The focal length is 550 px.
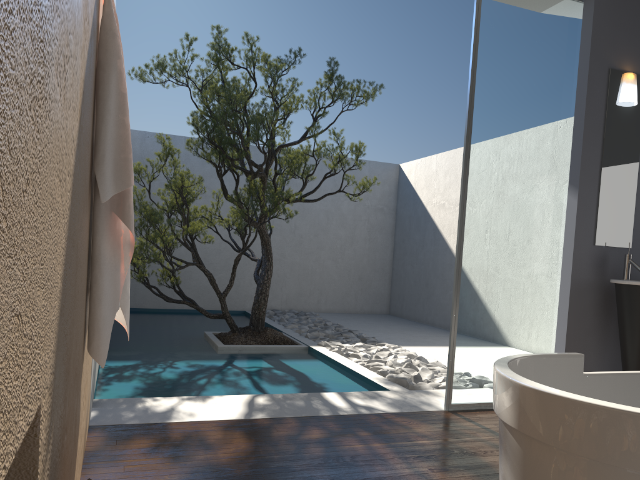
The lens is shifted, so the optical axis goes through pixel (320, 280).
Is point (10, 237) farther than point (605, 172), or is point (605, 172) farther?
point (605, 172)

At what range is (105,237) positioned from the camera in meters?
2.18

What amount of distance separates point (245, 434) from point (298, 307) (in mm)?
6550

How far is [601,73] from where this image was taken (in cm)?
395

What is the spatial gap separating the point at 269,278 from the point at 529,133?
331 cm

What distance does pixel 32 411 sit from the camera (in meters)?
0.82

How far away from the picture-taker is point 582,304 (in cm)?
403

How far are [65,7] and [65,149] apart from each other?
268 millimetres

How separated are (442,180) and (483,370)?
5.33m

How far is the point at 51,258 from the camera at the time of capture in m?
0.97

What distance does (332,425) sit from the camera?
3302mm

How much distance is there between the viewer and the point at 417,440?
3.13 m

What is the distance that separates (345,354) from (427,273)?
375cm

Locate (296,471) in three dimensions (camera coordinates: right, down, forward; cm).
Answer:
(-11, 89, 258)

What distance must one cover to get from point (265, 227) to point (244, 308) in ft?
10.4

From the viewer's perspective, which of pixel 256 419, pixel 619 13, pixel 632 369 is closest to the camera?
pixel 256 419

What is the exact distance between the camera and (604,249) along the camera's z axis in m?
4.07

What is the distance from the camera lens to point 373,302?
1009 centimetres

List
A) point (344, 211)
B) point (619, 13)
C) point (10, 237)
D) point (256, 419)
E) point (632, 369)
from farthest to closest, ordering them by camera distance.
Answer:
point (344, 211) > point (619, 13) > point (632, 369) > point (256, 419) > point (10, 237)

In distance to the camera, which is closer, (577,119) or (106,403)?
(106,403)

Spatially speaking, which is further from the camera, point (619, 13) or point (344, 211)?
point (344, 211)

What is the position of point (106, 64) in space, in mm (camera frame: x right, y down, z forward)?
(-803, -813, 2080)

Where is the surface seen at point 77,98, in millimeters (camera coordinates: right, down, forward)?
(-594, -446, 1357)
